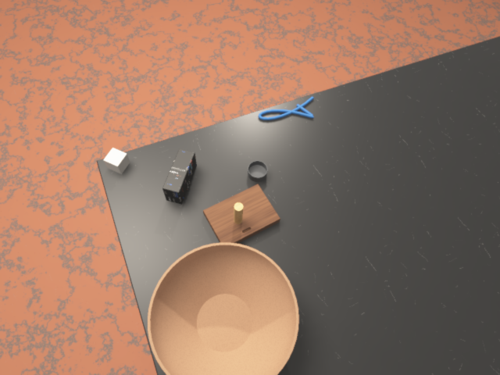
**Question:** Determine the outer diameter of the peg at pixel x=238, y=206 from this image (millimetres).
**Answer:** 16

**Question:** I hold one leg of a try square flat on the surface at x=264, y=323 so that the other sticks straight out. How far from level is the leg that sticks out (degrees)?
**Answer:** 51

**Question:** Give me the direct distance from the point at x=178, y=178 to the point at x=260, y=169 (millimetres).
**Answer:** 170

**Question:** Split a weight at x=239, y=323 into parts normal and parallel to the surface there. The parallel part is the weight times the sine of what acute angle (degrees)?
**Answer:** 0

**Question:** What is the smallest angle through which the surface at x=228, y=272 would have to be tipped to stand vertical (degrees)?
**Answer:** 47

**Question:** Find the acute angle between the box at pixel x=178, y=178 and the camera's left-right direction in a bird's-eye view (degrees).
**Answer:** 75

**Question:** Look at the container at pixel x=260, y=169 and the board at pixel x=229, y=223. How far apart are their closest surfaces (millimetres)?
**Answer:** 12

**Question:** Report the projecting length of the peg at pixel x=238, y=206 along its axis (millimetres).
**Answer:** 61

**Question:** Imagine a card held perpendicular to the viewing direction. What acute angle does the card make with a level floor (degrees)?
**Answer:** 28

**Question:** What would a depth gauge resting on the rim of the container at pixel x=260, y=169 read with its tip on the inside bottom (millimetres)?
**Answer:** 15

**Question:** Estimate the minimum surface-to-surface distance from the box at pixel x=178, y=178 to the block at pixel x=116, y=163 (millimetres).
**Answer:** 100

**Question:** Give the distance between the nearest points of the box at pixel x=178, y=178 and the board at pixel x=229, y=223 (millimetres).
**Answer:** 46

